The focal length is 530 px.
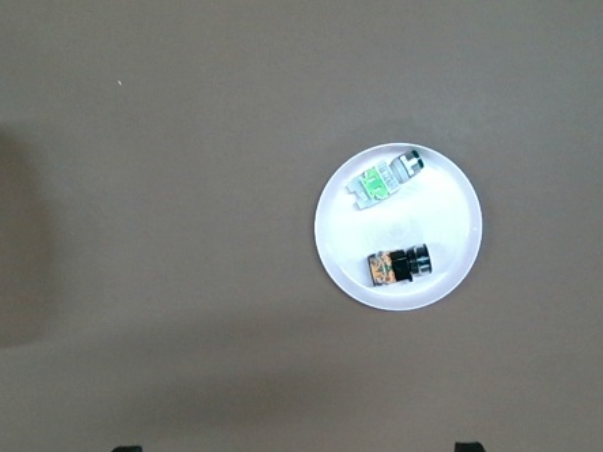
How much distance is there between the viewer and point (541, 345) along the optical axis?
58.2 cm

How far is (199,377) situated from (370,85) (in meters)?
0.390

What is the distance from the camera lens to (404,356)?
59.6 cm

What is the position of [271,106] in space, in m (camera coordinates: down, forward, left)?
(-0.133, 0.604, 0.033)

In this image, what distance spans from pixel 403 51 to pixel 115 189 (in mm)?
362

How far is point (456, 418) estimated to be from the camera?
592mm

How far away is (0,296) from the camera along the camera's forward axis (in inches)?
25.03

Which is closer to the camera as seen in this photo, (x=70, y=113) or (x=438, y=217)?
(x=438, y=217)

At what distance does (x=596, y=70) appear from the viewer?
572 millimetres

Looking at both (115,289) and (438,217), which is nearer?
(438,217)

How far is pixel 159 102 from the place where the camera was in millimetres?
615

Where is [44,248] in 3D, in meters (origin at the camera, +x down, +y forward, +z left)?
(0.027, 0.630, 0.299)

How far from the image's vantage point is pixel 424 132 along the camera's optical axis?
59.0 cm

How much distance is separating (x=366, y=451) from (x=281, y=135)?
380mm

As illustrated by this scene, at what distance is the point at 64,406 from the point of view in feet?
2.073

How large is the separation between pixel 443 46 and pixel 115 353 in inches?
20.25

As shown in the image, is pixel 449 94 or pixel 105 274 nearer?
pixel 449 94

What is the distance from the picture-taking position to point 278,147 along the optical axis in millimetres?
604

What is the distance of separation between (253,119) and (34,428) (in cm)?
45.3

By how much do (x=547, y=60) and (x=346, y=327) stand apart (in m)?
0.373

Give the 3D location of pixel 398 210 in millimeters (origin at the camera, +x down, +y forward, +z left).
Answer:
(-17, 591, -109)
